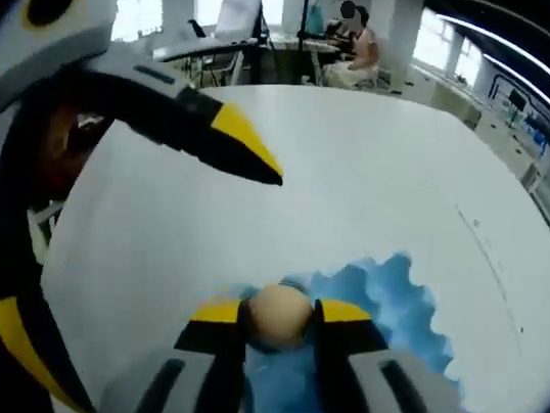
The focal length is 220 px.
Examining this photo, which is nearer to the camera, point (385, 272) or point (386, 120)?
point (385, 272)

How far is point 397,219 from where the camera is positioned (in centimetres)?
22.2

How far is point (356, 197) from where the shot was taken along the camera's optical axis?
240mm

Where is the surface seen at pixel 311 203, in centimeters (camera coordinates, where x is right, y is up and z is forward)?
(3.9, 0.3, 22.7)

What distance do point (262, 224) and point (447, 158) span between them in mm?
426

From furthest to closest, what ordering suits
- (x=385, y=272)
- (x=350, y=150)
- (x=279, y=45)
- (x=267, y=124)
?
(x=279, y=45) > (x=267, y=124) > (x=350, y=150) > (x=385, y=272)

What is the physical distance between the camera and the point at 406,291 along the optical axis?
143mm

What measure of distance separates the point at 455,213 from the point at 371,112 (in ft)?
1.000

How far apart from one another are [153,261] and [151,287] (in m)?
0.026

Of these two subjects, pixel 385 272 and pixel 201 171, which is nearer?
pixel 385 272

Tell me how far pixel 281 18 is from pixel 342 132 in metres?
4.254

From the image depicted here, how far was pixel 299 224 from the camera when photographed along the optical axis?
0.684 feet

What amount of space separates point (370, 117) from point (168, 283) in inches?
18.82

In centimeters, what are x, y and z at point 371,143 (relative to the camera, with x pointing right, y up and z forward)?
(16.5, 10.7, 33.0)

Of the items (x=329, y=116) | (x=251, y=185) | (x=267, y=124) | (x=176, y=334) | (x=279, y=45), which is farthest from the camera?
(x=279, y=45)

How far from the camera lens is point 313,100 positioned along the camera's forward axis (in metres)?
0.437

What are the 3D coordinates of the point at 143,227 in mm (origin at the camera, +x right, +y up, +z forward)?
(-133, -22, 188)

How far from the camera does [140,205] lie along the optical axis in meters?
0.205

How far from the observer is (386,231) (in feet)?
0.689

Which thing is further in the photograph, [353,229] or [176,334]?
[353,229]

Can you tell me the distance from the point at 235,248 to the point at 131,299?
106 millimetres

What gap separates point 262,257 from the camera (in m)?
0.182

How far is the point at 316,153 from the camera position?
11.48 inches
